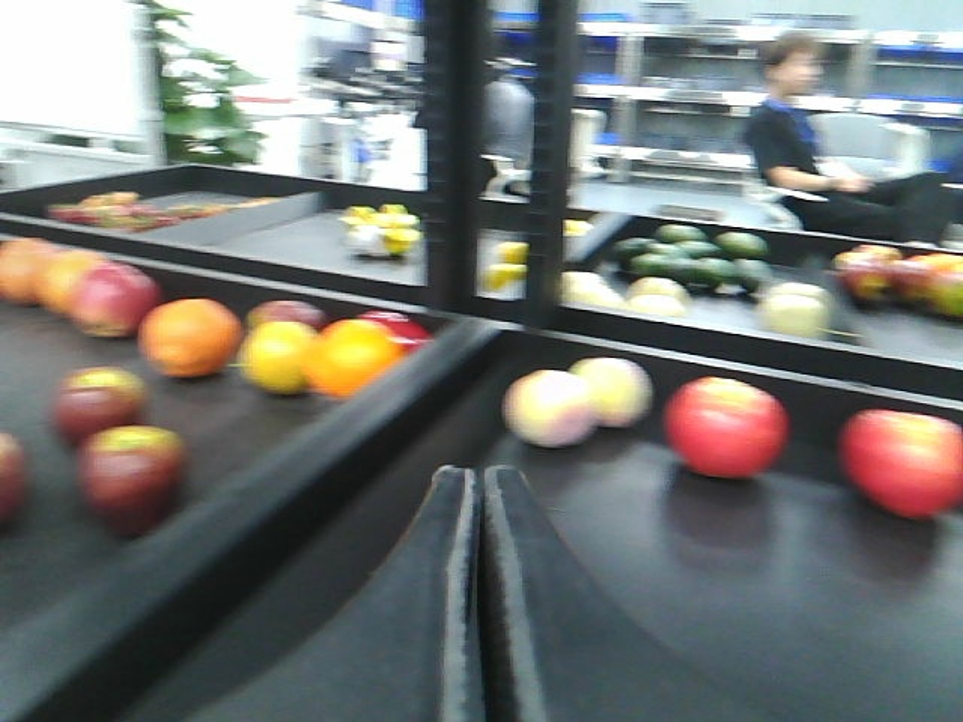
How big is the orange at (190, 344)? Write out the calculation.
Real size: about 9.1 cm
Edge pixels: (190, 298), (190, 376)
Size in the image = 376 - 298 = 78 px
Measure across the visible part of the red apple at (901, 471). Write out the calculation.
Real size: about 9.0 cm
Edge pixels: (901, 412), (901, 515)
Size in the image = 515 - 412 = 103 px
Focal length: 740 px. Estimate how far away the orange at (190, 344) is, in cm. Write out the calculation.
Distance from the camera = focal length * real size / size in the image = 740 * 9.1 / 78 = 86.3 cm
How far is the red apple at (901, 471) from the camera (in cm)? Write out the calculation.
Distance from the camera = focal length * real size / size in the image = 740 * 9.0 / 103 = 64.7 cm
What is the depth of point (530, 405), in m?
0.73
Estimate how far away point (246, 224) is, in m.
1.59
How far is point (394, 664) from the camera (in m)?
0.07
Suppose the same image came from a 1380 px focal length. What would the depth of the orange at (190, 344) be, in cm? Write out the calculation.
Distance from the camera = focal length * real size / size in the image = 1380 * 9.1 / 78 = 161.0 cm
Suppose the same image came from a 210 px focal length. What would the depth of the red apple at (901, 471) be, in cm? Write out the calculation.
Distance from the camera = focal length * real size / size in the image = 210 * 9.0 / 103 = 18.3 cm
